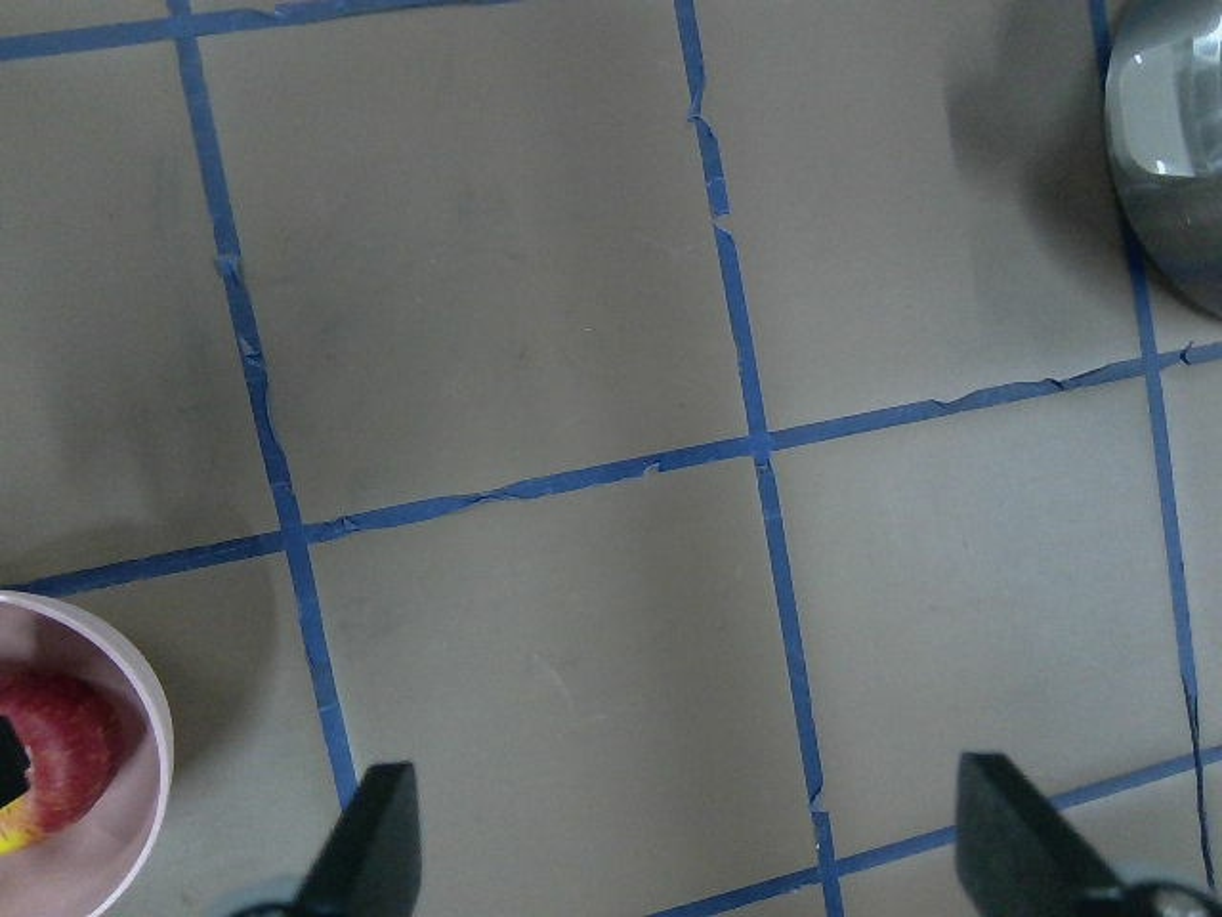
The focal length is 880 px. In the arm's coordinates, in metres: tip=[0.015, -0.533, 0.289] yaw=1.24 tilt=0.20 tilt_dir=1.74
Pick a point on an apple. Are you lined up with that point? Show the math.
Apple: at (65, 725)
Going straight down, the gripper lands at: (541, 578)
Gap right in the picture ≈ -0.204 m
Gap up in the picture ≈ -0.049 m
Picture right, in the arm's axes = (cos(yaw), sin(yaw)) = (cos(1.24), sin(1.24)) = (0.325, 0.946)
Picture up, in the arm's axes = (-sin(yaw), cos(yaw)) = (-0.946, 0.325)
Move = gap right · picture right + gap up · picture up = -0.204 · (0.325, 0.946) + (-0.049) · (-0.946, 0.325) = (-0.020, -0.209) m
New position = tip + move = (0.015, -0.533) + (-0.020, -0.209) = (-0.005, -0.742) m
Distance to move = √((-0.020)² + (-0.209)²) = 0.210 m
Lined up (within 0.02 m)? 0.210 ≥ 0.02, so no
